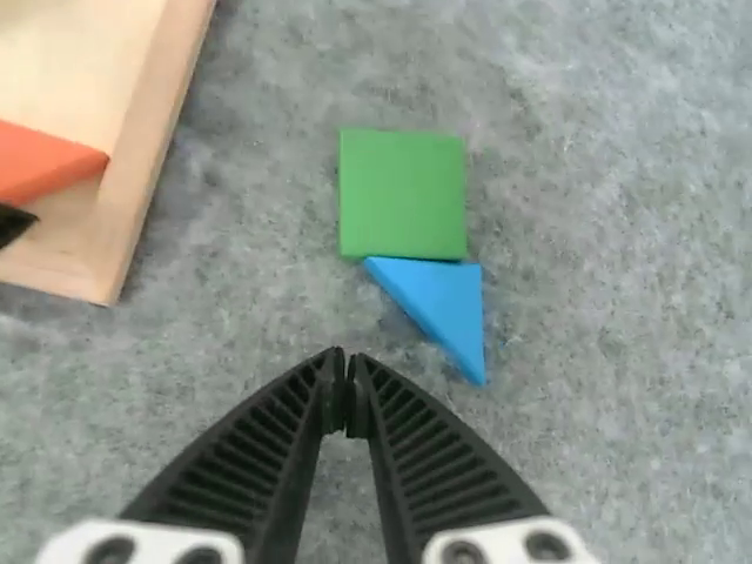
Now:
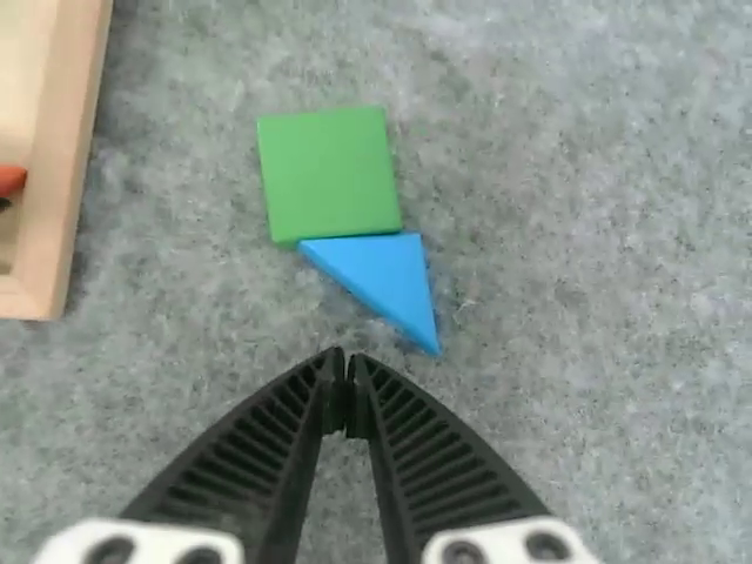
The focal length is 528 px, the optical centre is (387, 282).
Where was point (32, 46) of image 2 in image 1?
[136, 28]
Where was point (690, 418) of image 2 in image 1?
[709, 483]
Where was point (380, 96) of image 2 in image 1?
[456, 126]
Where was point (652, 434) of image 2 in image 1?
[672, 493]
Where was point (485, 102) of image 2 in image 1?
[555, 146]
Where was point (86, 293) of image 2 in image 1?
[155, 278]
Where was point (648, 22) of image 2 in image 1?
[716, 91]
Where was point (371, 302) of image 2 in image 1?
[426, 326]
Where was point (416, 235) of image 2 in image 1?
[477, 266]
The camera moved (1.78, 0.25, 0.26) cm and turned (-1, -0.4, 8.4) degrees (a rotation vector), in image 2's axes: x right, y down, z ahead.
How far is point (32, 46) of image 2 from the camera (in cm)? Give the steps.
In image 1: (136, 28)
Lens distortion: small
Without the rotation = (136, 28) rotated by (1, 0.4, -8.4) degrees = (103, 57)
Parallax in x = 103 − 32 = 71 px
Pixels from centre = 103 − 387 = -284 px
Depth = (focal length × move right − pixels from centre × move ahead) ÷ parallax = (528 × 1.78 − (-284) × 0.26) ÷ 71 = (939.84 − (-73.84)) ÷ 71 = 1013.68 ÷ 71 = 14.3 cm
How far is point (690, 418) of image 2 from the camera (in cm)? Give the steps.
In image 1: (709, 483)
Lens distortion: small
Without the rotation = (709, 483) rotated by (1, 0.4, -8.4) degrees = (737, 424)
Parallax in x = 737 − 690 = 47 px
Pixels from centre = 737 − 387 = 350 px
Depth = (focal length × move right − pixels from centre × move ahead) ÷ parallax = (528 × 1.78 − 350 × 0.26) ÷ 47 = (939.84 − 91) ÷ 47 = 848.84 ÷ 47 = 18.1 cm
